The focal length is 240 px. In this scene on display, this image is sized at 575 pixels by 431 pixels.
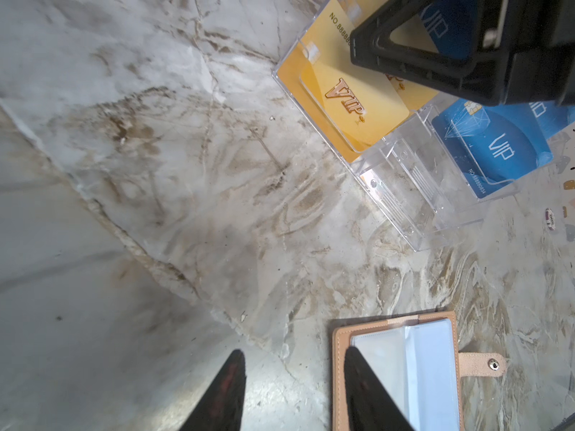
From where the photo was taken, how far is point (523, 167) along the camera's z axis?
19.2cm

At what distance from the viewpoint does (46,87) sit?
4.65 inches

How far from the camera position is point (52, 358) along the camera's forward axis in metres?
0.103

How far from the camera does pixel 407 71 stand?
13.5 cm

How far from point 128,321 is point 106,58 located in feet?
0.412

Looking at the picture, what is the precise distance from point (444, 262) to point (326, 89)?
209 millimetres

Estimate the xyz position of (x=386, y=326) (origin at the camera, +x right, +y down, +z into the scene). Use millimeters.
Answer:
(81, 85, 191)

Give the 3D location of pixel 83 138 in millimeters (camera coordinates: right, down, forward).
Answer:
(-98, -34, 121)

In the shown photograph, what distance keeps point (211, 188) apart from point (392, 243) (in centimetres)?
16.3

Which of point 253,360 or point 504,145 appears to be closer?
point 253,360

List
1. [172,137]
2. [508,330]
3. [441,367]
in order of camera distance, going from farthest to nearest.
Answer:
1. [508,330]
2. [441,367]
3. [172,137]

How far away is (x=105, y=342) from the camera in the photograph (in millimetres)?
112

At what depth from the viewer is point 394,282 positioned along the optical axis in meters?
0.211

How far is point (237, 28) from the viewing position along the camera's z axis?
0.174 m

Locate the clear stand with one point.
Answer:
[401, 201]

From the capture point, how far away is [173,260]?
131mm

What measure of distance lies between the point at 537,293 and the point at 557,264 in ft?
0.419

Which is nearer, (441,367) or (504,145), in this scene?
(504,145)
